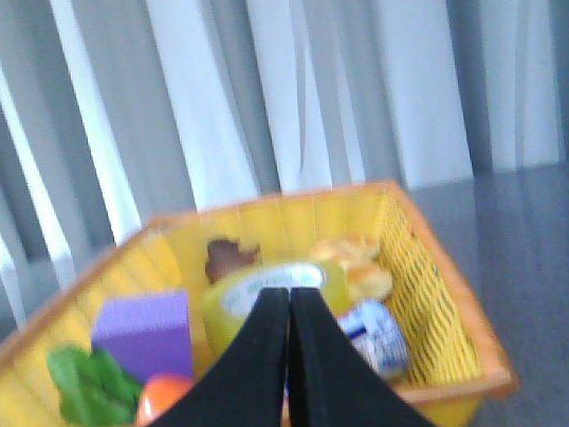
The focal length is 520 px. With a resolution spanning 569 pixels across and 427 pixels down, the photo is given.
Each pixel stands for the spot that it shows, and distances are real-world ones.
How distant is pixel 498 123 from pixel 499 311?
414mm

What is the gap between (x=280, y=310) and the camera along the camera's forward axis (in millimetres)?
100

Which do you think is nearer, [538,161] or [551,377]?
[551,377]

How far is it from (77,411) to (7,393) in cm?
4.4

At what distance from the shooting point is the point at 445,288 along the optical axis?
323 millimetres

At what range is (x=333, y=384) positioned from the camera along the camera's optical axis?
74 mm

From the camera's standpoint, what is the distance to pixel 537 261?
1.551ft

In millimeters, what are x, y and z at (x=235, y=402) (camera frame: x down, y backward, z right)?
(25, -71, -7)

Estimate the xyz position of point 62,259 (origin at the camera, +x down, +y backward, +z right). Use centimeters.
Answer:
(6.9, -79.9, -33.5)

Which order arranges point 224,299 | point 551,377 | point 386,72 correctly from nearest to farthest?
1. point 551,377
2. point 224,299
3. point 386,72

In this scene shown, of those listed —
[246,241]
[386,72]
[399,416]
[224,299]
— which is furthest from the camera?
[386,72]

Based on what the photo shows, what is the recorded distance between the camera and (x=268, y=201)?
23.39 inches

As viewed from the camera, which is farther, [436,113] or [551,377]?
[436,113]

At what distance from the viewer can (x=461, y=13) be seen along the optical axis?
702 mm

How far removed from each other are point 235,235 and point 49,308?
0.241 metres

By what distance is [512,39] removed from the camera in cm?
69.2

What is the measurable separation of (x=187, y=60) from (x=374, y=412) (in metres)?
0.712

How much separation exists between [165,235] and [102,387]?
0.281m

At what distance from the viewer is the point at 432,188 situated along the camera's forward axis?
740mm

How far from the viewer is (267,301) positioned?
10.5 cm

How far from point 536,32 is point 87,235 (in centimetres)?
72.3

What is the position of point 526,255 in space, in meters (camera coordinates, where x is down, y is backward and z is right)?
(0.039, -0.491, 0.226)

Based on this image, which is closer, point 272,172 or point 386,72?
point 386,72
